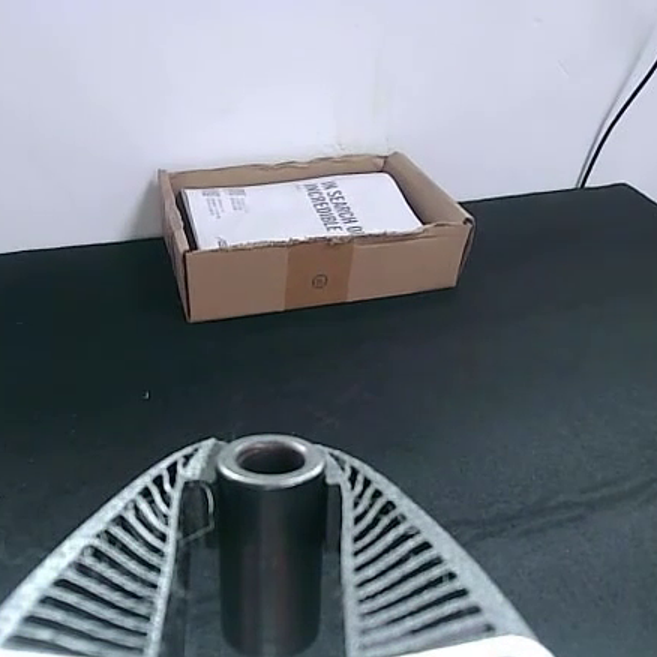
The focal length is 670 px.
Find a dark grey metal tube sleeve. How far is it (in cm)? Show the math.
Position in the image: (269, 570)
Edges: (218, 546), (323, 546)
Size in the image = 323 − 218 = 105 px
Actual size ≈ 1.9 cm
Depth = focal length × actual size ÷ size in the image = 670 × 1.9 ÷ 105 = 12.1 cm
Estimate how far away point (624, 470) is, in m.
0.342
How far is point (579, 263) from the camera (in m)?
0.494
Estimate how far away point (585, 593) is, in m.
0.286
